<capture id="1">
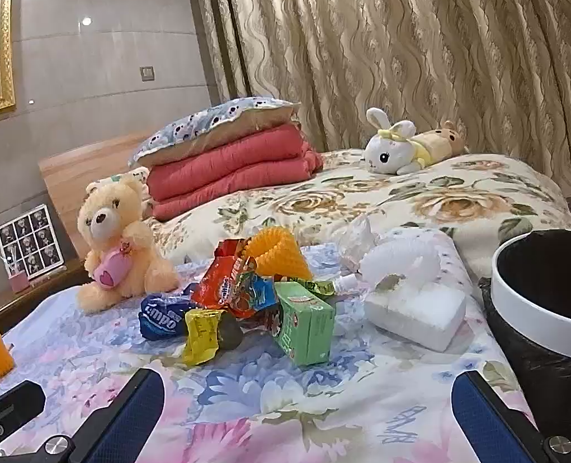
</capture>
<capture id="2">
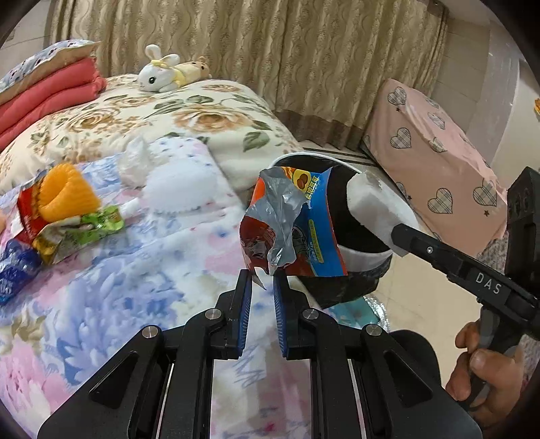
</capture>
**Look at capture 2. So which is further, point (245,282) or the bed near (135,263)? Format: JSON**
{"result": "bed near (135,263)"}

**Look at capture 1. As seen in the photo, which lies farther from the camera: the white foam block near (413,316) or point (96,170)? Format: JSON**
{"result": "point (96,170)"}

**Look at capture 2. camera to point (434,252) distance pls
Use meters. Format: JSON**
{"result_m": 0.110}

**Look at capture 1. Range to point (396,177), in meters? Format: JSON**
{"result_m": 0.835}

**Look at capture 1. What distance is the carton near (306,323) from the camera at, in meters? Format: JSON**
{"result_m": 0.263}

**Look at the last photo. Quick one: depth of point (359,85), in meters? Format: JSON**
{"result_m": 1.285}

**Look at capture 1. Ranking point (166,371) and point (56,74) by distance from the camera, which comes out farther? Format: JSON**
{"result": "point (56,74)"}

